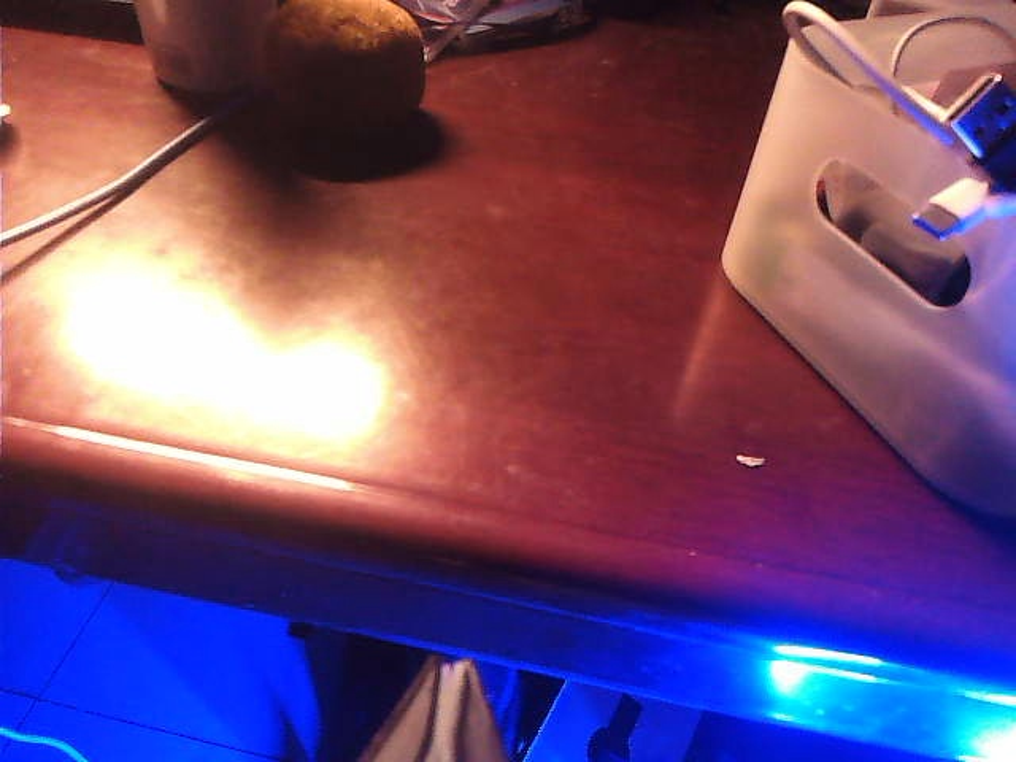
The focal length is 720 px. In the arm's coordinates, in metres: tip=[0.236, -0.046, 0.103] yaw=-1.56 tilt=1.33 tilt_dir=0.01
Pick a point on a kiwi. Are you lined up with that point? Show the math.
Kiwi: pixel (342, 72)
Where the gripper would land, going straight down: below the image
Gap right in the image ~ -0.072 m
Gap up in the image ~ 0.273 m
Image right, in the arm's axes = (cos(yaw), sin(yaw)) = (cos(-1.56), sin(-1.56)) = (0.011, -1.000)
Image up, in the arm's axes = (-sin(yaw), cos(yaw)) = (1.000, 0.011)
Move = gap right * image right + gap up * image up = -0.072 * (0.011, -1.000) + 0.273 * (1.000, 0.011) = (0.272, 0.075) m
Target = tip + move = (0.236, -0.046) + (0.272, 0.075) = (0.508, 0.029) m
Distance to move = sqrt(0.272**2 + 0.075**2) = 0.282 m
Lined up (within 0.02 m)? 0.282 >= 0.02, so no
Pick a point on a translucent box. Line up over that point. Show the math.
Translucent box: pixel (889, 304)
Where the gripper would land, going straight down: below the image
Gap right in the image ~ 0.112 m
Gap up in the image ~ 0.125 m
Image right, in the arm's axes = (cos(yaw), sin(yaw)) = (cos(-1.56), sin(-1.56)) = (0.011, -1.000)
Image up, in the arm's axes = (-sin(yaw), cos(yaw)) = (1.000, 0.011)
Move = gap right * image right + gap up * image up = 0.112 * (0.011, -1.000) + 0.125 * (1.000, 0.011) = (0.126, -0.111) m
Target = tip + move = (0.236, -0.046) + (0.126, -0.111) = (0.362, -0.157) m
Distance to move = sqrt(0.126**2 + (-0.111)**2) = 0.168 m
Lined up already (within 0.02 m)? 0.168 >= 0.02, so no
